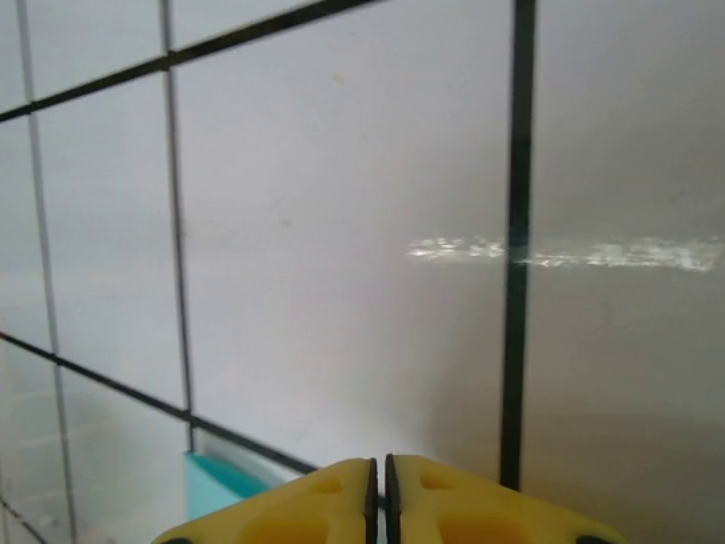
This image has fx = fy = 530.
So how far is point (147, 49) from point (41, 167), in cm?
8.9
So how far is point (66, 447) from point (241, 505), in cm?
19.1
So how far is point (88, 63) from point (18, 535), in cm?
25.6
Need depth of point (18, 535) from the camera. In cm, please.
28.3
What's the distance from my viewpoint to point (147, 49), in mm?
149
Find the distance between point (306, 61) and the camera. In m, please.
0.111
